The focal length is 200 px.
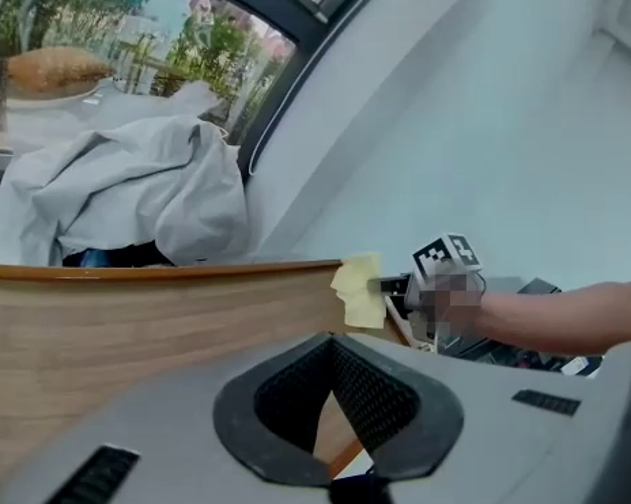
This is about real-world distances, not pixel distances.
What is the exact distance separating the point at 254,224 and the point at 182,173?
239 mm

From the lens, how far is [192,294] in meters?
0.233

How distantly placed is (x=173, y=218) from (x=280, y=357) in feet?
1.226

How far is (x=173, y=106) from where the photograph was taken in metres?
0.494

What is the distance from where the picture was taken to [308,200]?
1.600 ft

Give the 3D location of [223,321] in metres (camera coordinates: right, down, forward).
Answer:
(-0.114, 0.087, 0.241)

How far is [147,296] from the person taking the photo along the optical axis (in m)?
0.196

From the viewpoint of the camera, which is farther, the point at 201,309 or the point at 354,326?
the point at 354,326

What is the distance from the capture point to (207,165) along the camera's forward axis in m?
0.358

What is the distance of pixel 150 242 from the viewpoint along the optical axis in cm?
36.7

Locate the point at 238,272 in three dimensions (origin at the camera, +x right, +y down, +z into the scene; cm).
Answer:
(-10.8, 3.0, 28.2)

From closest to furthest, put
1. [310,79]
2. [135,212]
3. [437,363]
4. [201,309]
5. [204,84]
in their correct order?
[437,363], [201,309], [135,212], [310,79], [204,84]

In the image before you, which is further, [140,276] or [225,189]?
[225,189]

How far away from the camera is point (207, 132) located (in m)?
0.374

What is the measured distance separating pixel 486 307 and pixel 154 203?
0.586 m

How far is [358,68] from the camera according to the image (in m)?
0.327

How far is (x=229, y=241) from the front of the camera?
0.451 meters

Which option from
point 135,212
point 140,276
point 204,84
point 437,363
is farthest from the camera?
point 204,84

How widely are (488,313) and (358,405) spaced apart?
24.8 centimetres

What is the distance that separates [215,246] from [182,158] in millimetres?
224

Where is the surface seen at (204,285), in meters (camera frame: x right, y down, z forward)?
(-0.143, 0.045, 0.249)

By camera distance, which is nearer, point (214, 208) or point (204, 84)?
point (214, 208)

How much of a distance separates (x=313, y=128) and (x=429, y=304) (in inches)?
16.65
